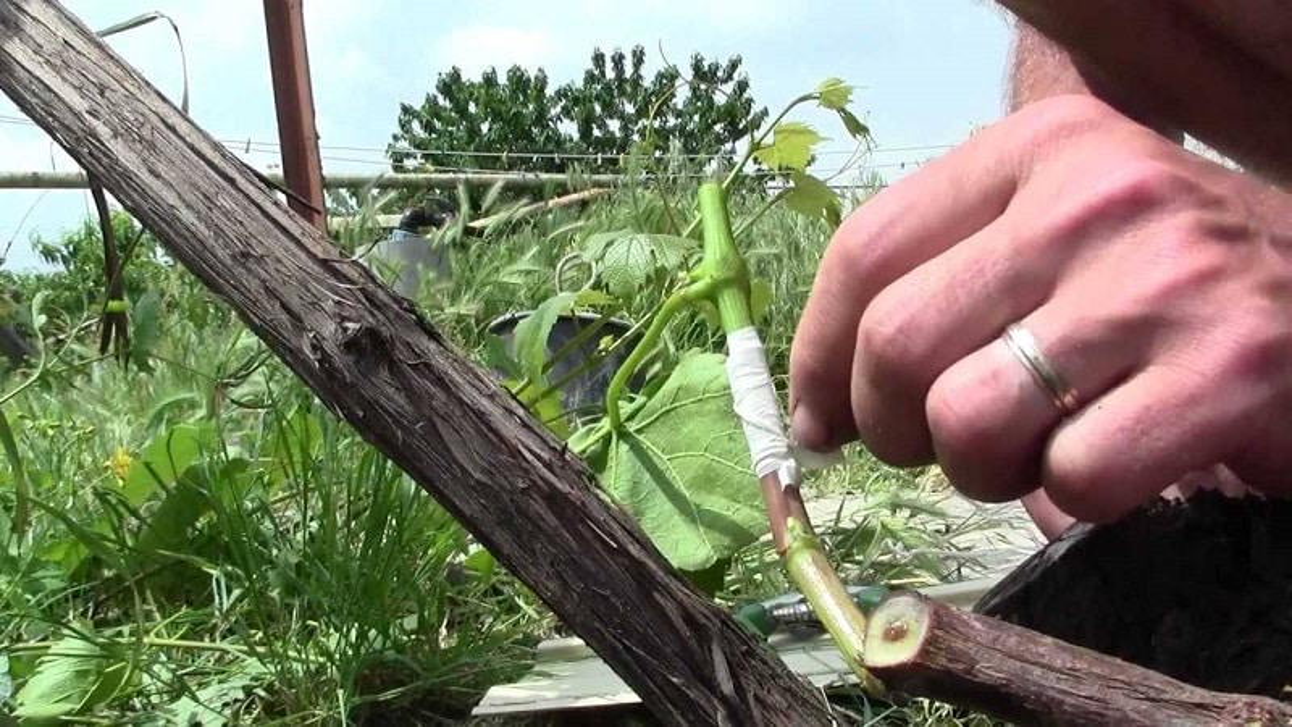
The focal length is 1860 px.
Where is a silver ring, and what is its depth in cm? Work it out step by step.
Location: (1040, 367)
Edge pixels: (1008, 327), (1074, 412)
Apparent size = √((1074 - 1008)² + (412 - 327)²) = 108 px
Real size ≈ 2.0 cm
Distance from the camera = focal length × real size / apparent size = 1860 × 2.0 / 108 = 34.4 cm
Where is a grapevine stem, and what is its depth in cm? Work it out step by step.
Location: (772, 488)
Edge pixels: (700, 188), (869, 692)
Apparent size = √((869 - 700)² + (692 - 188)²) = 532 px
Real size ≈ 11.1 cm
Distance from the camera = focal length × real size / apparent size = 1860 × 11.1 / 532 = 38.8 cm
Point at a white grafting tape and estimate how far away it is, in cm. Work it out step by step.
Location: (766, 412)
Edge pixels: (730, 333), (797, 483)
Apparent size = √((797 - 730)² + (483 - 333)²) = 164 px
Real size ≈ 3.7 cm
Distance from the camera = focal length × real size / apparent size = 1860 × 3.7 / 164 = 42.0 cm
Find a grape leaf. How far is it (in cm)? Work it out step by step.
Location: (688, 469)
Edge pixels: (679, 361), (700, 569)
Apparent size = √((700 - 679)² + (569 - 361)²) = 209 px
Real size ≈ 6.4 cm
Distance from the camera = focal length × real size / apparent size = 1860 × 6.4 / 209 = 57.0 cm
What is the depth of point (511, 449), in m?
0.366
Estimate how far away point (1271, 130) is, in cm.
34.5
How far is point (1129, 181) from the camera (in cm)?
36.3
